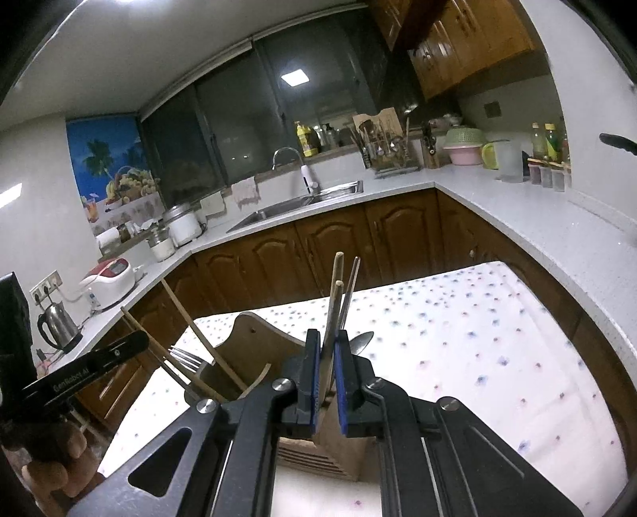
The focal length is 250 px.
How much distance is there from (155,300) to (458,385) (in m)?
1.291

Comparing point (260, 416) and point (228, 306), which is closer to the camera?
point (260, 416)

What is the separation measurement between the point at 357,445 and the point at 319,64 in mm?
2031

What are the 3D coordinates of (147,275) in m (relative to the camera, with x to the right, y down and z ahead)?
(-1.042, 0.013, 1.179)

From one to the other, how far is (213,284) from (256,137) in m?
1.146

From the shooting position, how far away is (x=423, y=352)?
308 millimetres

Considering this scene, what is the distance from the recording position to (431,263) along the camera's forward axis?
1.179m

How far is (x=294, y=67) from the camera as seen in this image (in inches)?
52.71

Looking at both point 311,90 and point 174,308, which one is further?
point 311,90

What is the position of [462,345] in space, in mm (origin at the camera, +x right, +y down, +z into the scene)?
(193, 100, 289)

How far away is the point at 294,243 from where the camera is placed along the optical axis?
48.55 inches

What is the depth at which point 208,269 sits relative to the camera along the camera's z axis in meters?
1.382

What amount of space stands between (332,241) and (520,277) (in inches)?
35.22

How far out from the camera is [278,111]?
1.520m

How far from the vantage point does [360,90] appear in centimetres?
136.7

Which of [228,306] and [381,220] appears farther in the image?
[228,306]

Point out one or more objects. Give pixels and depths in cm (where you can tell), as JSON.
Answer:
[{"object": "fork", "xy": [185, 354]}, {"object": "metal-handled spoon", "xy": [363, 341]}, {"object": "grey L-shaped counter", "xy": [518, 214], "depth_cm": 44.8}]

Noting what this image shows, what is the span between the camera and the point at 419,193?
3.365ft
